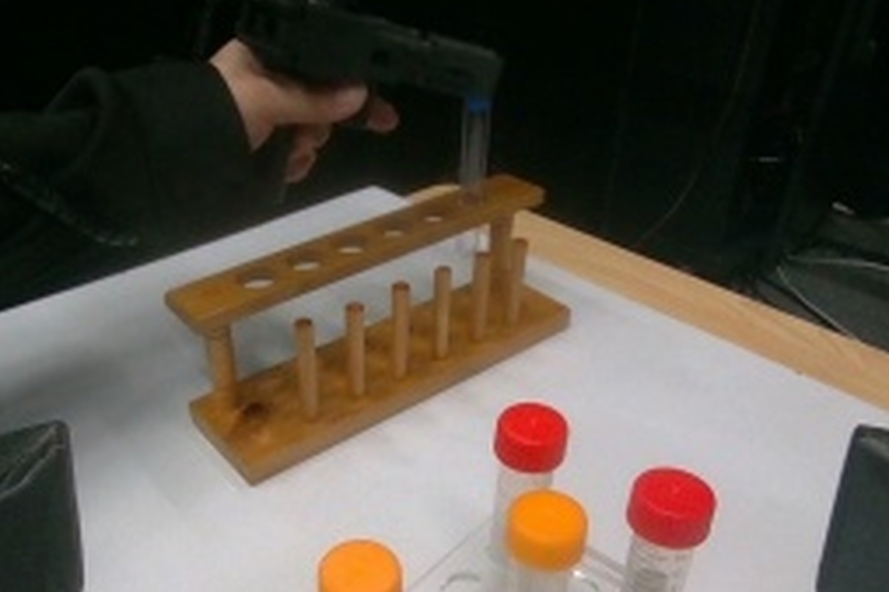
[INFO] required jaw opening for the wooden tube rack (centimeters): 10.5
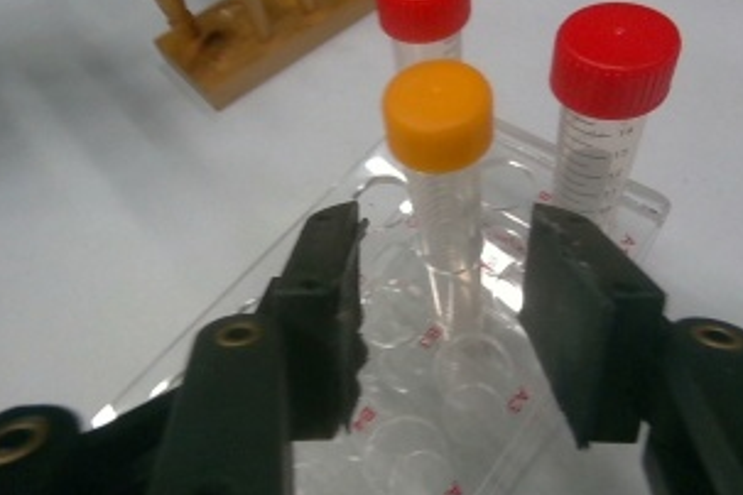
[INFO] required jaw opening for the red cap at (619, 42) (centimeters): 2.0
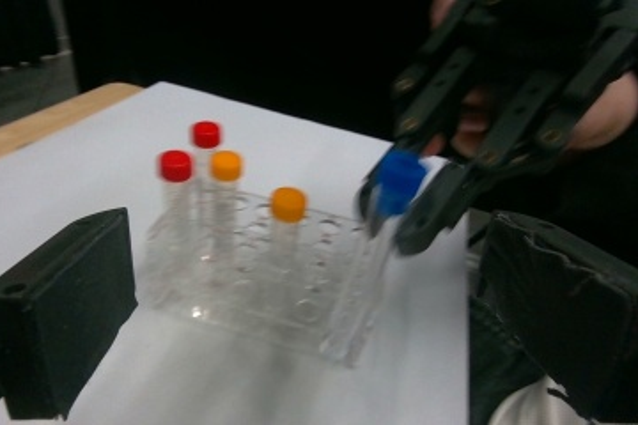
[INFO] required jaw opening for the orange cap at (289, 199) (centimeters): 1.9
